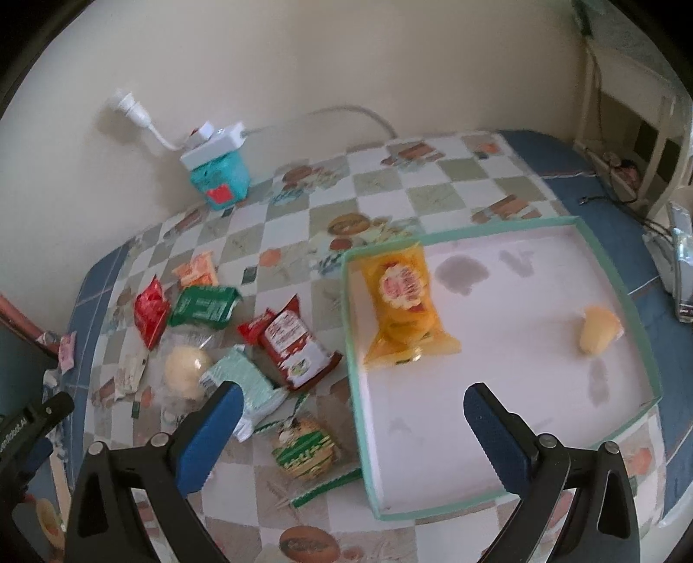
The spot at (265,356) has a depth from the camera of 24.9 centimetres.
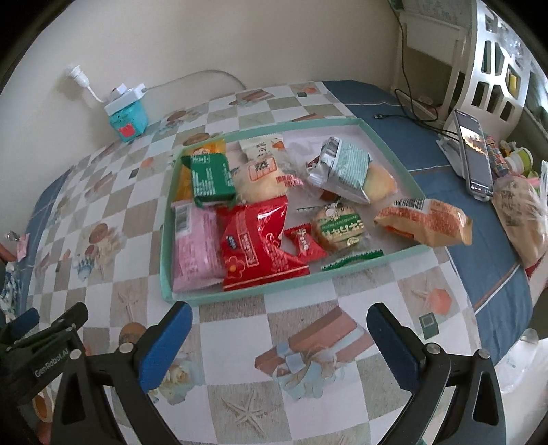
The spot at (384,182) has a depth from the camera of 20.2 centimetres.
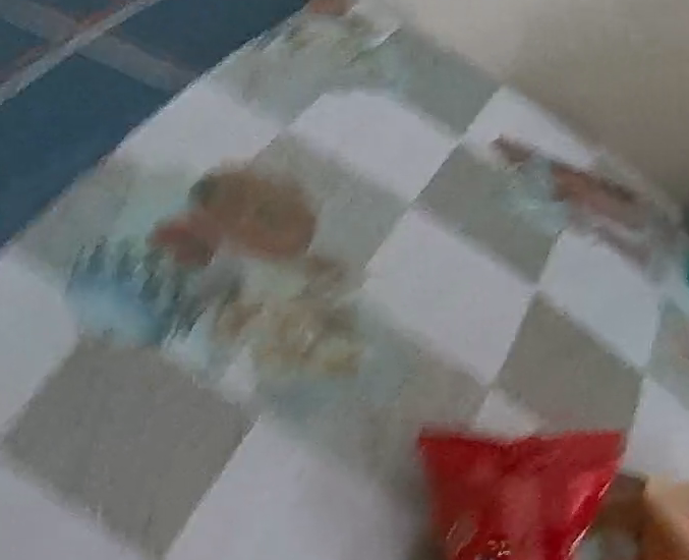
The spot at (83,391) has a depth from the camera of 19.2 centimetres.
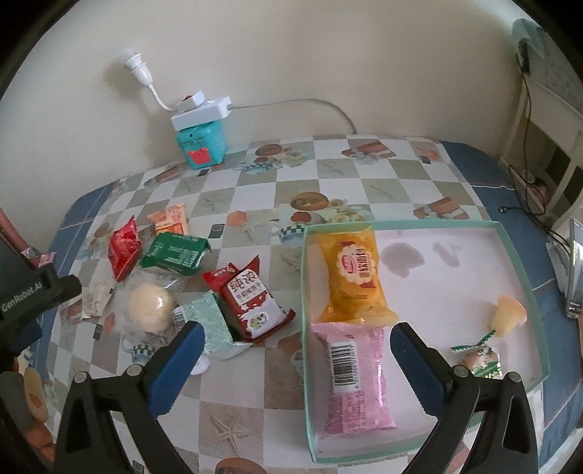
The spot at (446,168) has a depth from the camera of 33.8 centimetres.
